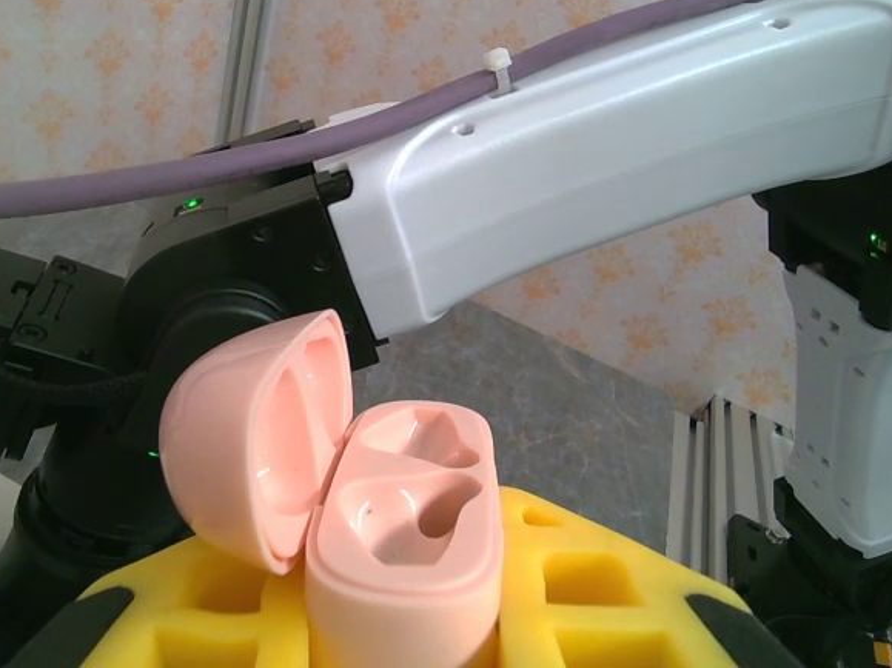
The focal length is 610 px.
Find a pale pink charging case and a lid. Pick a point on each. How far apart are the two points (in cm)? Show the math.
Pale pink charging case: pixel (409, 539), depth ≈ 6.8 cm
Lid: pixel (244, 460), depth ≈ 5.9 cm
Difference across the image ≈ 2.0 cm
Depth difference = 6.8 - 5.9 = 0.9 cm
Total distance = √(difference across the image² + depth difference²) = √(2.0² + 0.9²) = 2.2 cm
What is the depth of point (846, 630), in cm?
38.9
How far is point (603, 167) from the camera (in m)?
0.170
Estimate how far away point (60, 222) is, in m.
0.643
